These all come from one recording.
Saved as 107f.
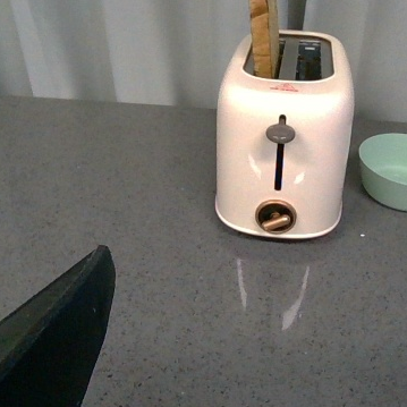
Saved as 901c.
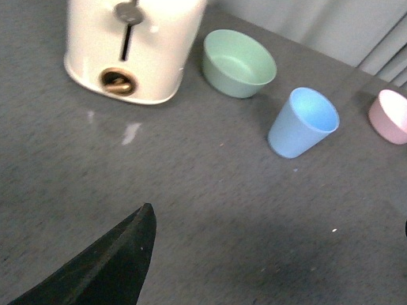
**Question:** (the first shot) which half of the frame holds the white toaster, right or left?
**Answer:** Right.

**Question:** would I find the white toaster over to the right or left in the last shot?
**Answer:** Left.

